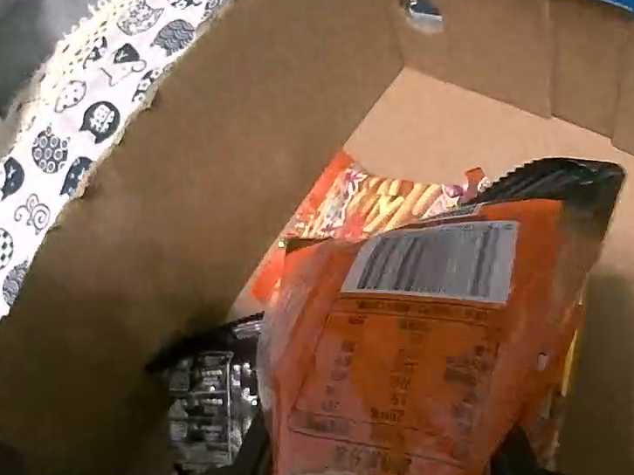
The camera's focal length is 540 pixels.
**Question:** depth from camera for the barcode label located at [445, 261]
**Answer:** 4.1 inches from the camera.

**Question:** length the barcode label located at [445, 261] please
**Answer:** About 1.2 inches, I think.

